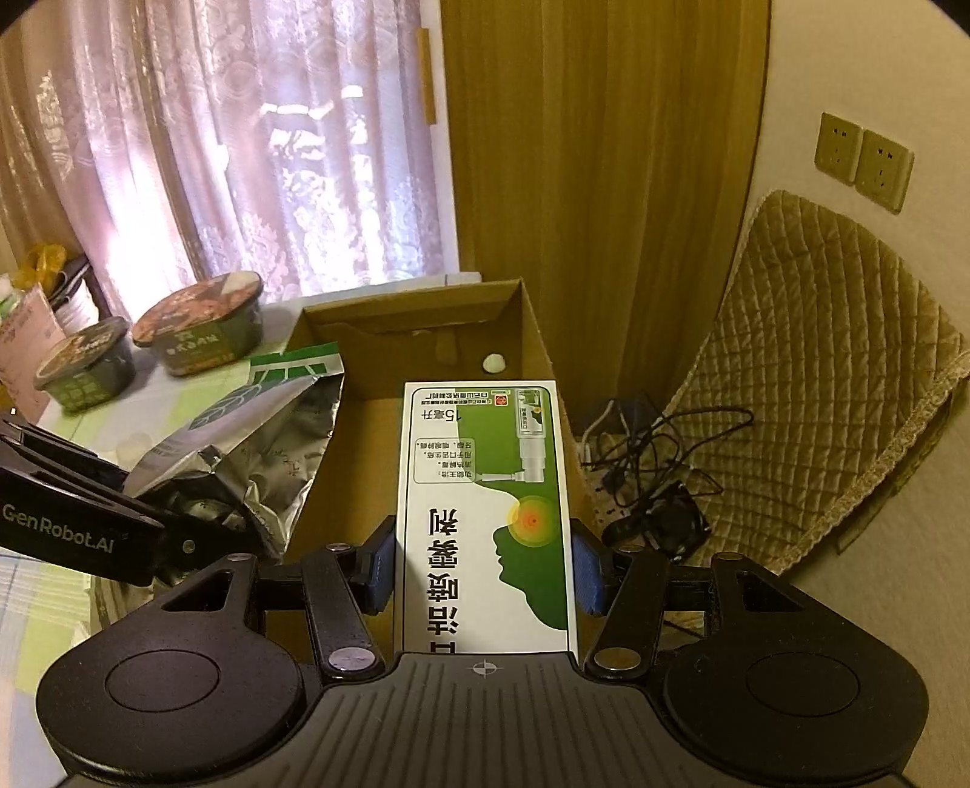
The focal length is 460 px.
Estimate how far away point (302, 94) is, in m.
1.020
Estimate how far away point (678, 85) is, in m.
0.478
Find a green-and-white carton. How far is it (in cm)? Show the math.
Pixel: (485, 516)
Opposite edges: (396, 518), (568, 517)
Size in the image = √((568 - 396)² + (518 - 517)²) = 172 px
True size ≈ 4.7 cm
Depth = focal length · true size / size in the image = 460 · 4.7 / 172 = 12.6 cm
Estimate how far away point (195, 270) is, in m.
1.282
